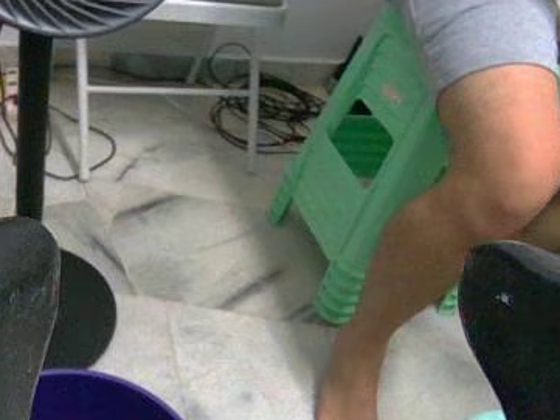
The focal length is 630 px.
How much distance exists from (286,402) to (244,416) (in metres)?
0.080

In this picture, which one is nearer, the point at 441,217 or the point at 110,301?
the point at 441,217

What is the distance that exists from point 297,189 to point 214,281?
0.843 feet

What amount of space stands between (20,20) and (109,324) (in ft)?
1.816

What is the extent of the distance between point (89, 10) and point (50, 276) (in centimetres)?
54.5

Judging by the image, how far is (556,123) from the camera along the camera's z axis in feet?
2.506

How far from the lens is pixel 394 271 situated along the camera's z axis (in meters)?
0.869

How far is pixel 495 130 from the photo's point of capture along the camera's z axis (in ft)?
2.457

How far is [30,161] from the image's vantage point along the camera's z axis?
0.773 m

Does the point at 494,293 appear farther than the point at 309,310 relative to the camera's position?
No

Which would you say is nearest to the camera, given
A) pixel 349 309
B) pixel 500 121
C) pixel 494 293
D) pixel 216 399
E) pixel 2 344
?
pixel 2 344

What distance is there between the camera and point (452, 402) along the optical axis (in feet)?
3.732

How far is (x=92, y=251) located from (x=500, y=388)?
1.072m

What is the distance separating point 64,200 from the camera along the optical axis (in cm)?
117.1

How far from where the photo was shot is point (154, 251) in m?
1.152

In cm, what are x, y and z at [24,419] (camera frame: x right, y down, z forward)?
(-3.6, 2.9, 8.4)

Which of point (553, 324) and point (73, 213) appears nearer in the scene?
point (553, 324)

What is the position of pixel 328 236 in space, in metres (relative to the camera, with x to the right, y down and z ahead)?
(0.085, 0.050, 1.172)

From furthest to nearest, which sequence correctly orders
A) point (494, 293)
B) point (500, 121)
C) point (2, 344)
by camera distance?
1. point (500, 121)
2. point (494, 293)
3. point (2, 344)

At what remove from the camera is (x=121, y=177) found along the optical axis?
127.7cm

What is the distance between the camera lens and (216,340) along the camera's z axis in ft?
3.452

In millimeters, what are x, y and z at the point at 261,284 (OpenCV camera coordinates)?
(-38, 142, 1185)

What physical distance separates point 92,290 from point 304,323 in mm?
386
